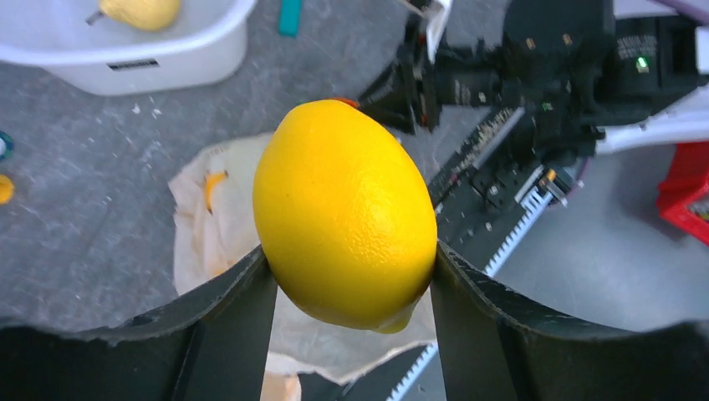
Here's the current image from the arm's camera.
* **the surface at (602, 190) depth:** 58.2 cm
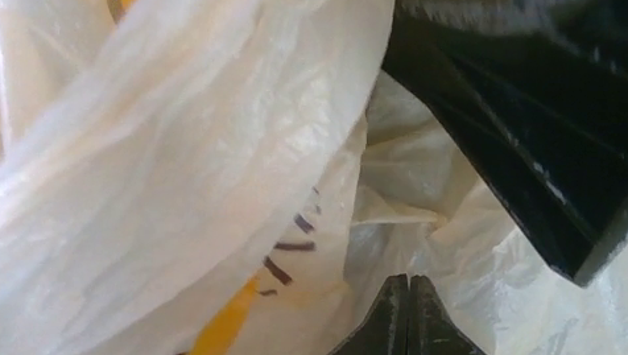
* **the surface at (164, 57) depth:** 11.7 cm
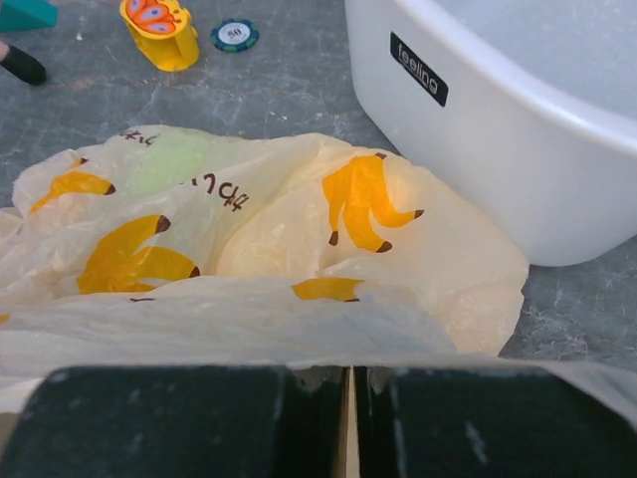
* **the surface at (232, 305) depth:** 16.4 cm
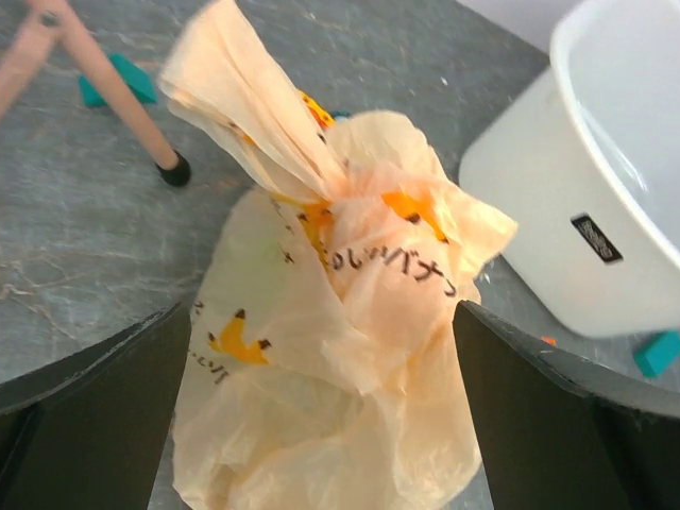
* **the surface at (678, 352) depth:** 49.4 cm
